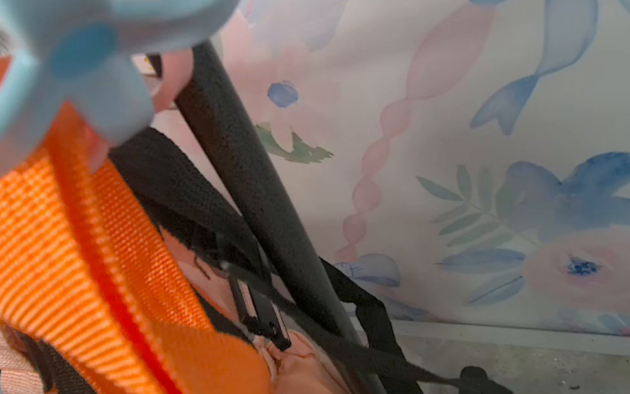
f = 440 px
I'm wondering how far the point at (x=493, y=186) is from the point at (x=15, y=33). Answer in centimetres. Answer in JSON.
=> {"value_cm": 41.8}
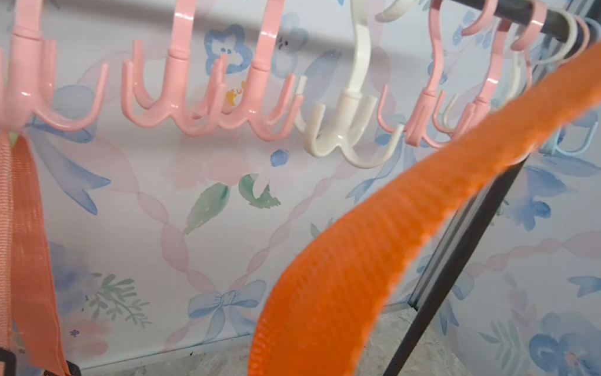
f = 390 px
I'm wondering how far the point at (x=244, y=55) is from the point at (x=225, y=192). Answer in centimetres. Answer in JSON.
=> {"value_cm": 18.0}
